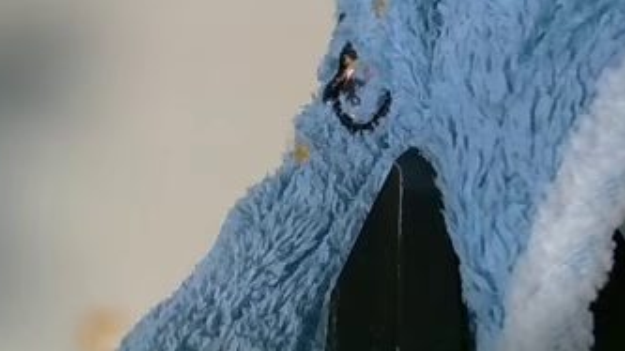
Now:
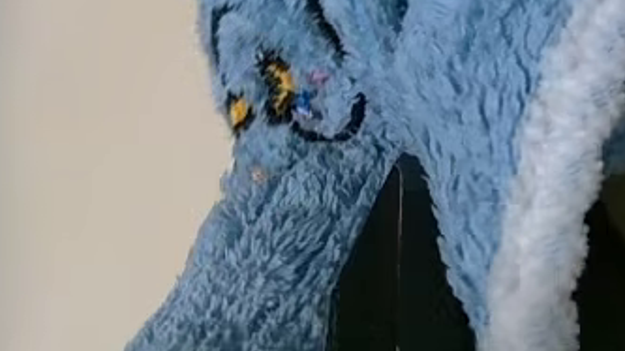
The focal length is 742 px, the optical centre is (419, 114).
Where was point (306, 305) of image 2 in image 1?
moved
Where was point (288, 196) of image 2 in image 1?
moved
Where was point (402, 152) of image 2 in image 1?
moved
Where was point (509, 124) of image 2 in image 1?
moved
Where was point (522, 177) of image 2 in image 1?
moved
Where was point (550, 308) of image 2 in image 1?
moved
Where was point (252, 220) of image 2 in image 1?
moved
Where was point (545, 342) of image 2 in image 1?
moved
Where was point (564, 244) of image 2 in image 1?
moved
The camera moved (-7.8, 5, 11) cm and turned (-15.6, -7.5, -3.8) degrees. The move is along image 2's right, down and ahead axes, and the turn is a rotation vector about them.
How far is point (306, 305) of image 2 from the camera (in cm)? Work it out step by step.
In image 1: it moved, so can't triangulate
Depth by eye ≈ 10.5 cm
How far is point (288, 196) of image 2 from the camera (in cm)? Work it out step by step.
In image 1: it moved, so can't triangulate
Depth by eye ≈ 11.3 cm
